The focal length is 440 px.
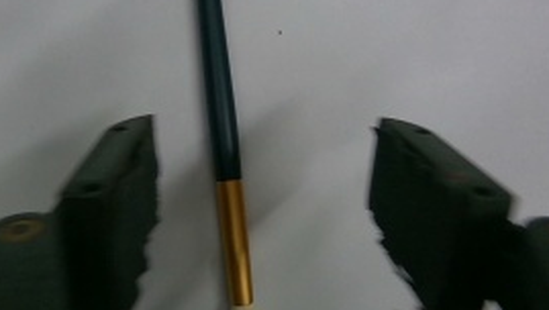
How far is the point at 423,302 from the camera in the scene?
8.7cm

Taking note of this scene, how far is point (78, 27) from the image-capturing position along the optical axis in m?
0.12

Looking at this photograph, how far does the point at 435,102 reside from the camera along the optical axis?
5.98 inches

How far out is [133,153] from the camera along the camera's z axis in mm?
83

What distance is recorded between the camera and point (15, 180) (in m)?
0.12

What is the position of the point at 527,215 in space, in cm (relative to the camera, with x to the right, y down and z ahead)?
(8.5, 2.0, 16.1)

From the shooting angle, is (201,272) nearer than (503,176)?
Yes

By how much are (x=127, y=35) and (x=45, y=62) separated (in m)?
0.03

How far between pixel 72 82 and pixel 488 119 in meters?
0.14

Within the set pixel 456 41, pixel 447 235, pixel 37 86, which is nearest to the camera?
pixel 447 235

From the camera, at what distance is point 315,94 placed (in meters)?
0.14

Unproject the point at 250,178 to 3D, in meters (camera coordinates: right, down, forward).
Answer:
(-0.008, 0.007, 0.136)

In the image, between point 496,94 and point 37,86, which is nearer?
point 37,86

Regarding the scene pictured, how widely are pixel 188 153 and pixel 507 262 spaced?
3.35 inches

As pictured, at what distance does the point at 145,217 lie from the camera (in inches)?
3.52

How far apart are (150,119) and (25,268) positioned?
0.154ft

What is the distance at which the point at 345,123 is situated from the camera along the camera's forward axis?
144 mm

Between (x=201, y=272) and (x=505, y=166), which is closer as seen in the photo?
(x=201, y=272)

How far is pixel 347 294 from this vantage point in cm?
14.4

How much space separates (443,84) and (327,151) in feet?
0.15

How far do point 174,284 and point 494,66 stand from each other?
0.418ft

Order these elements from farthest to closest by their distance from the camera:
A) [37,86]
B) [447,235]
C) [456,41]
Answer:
[456,41], [37,86], [447,235]

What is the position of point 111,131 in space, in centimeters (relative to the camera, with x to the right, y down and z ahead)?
(-3.5, -0.5, 9.1)
